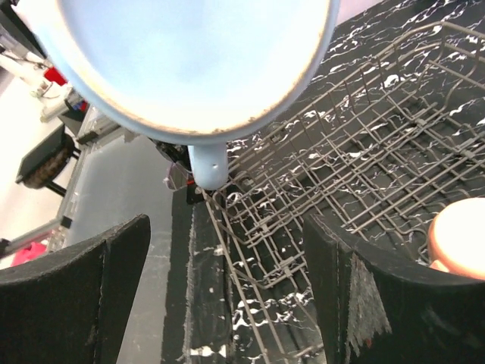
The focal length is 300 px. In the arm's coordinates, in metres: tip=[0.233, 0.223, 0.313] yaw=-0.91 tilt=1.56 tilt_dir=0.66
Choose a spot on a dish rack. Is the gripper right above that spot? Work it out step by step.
Dish rack: pixel (386, 148)
Where the gripper would land: (352, 335)
Error right in the image ~ 0.115 m
Error up in the image ~ 0.241 m
Image right, in the arm's axes = (cos(yaw), sin(yaw)) = (cos(-0.91), sin(-0.91)) = (0.614, -0.790)
Image up, in the arm's axes = (-sin(yaw), cos(yaw)) = (0.790, 0.614)
Move = error right * image right + error up * image up = 0.115 * (0.614, -0.790) + 0.241 * (0.790, 0.614) = (0.261, 0.057) m
New position = tip + move = (0.233, 0.223) + (0.261, 0.057) = (0.494, 0.280) m
Length of the move = sqrt(0.261**2 + 0.057**2) = 0.267 m
Lined up (within 0.02 m)? 0.267 >= 0.02, so no
